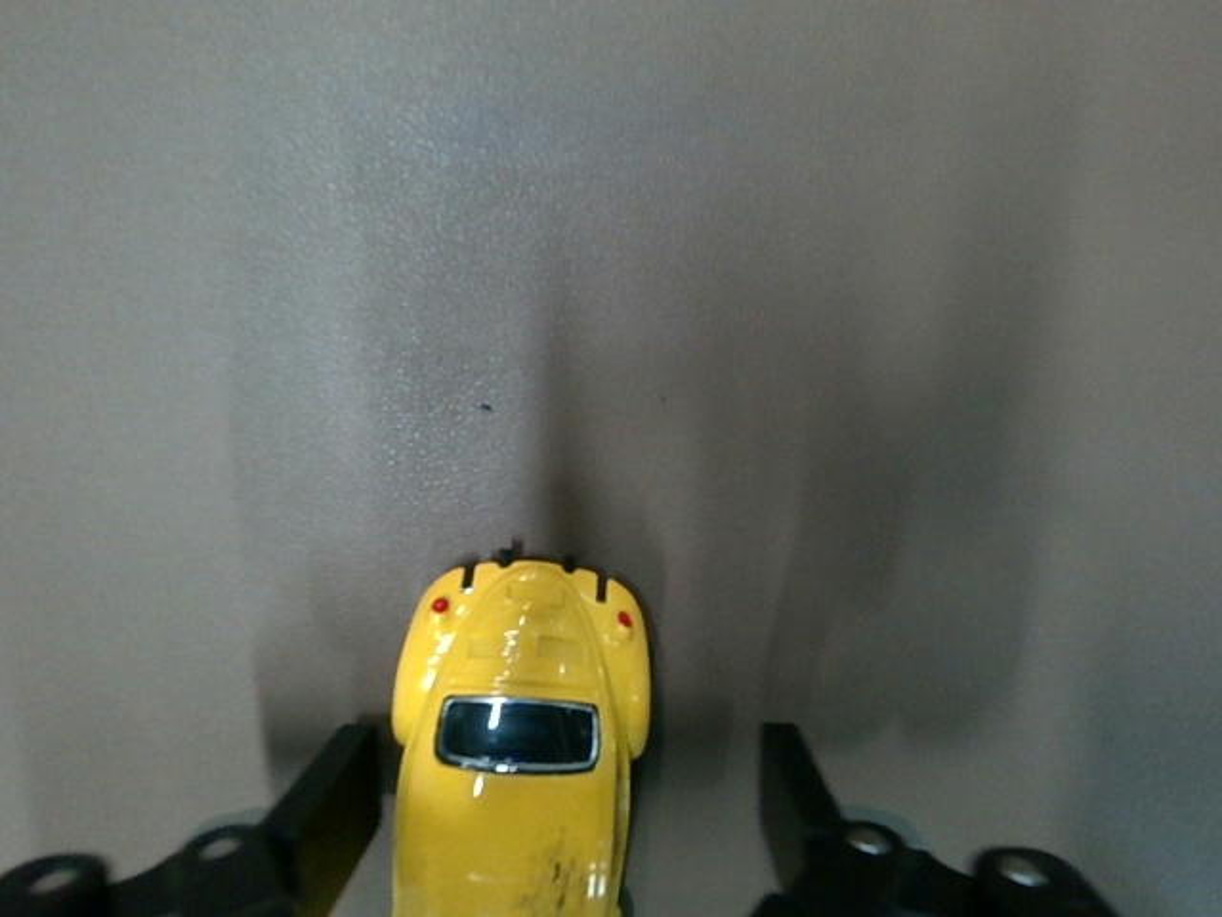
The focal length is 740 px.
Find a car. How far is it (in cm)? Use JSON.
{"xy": [518, 755], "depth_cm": 11.6}
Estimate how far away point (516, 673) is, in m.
0.12
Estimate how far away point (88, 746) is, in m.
0.14
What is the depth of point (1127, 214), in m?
0.13
